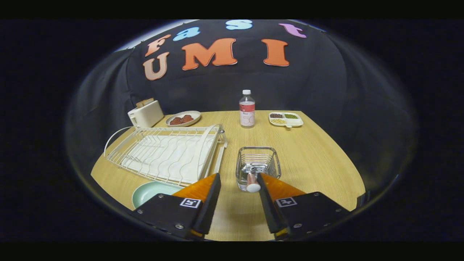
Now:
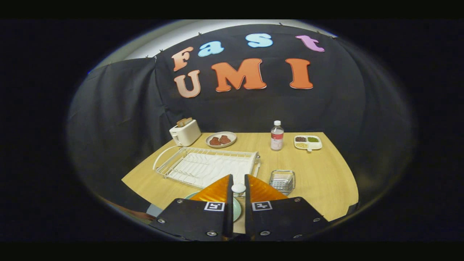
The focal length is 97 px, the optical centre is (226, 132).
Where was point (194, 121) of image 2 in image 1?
[155, 101]
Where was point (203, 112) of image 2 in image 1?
[168, 93]
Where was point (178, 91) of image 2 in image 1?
[145, 74]
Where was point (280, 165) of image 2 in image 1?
[253, 144]
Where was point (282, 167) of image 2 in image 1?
[258, 146]
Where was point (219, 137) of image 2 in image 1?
[181, 117]
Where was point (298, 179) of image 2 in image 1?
[281, 161]
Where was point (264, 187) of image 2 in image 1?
on the gripper
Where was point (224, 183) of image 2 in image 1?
on the gripper
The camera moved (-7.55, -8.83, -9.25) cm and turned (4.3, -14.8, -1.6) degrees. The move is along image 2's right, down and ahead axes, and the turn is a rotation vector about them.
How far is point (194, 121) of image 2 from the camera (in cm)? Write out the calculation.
In image 1: (155, 101)
Lens distortion: too large to triangulate
Depth by eye ≈ 75.4 cm
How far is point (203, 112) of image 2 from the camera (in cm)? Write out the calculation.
In image 1: (168, 93)
Lens distortion: too large to triangulate
Depth by eye ≈ 86.5 cm
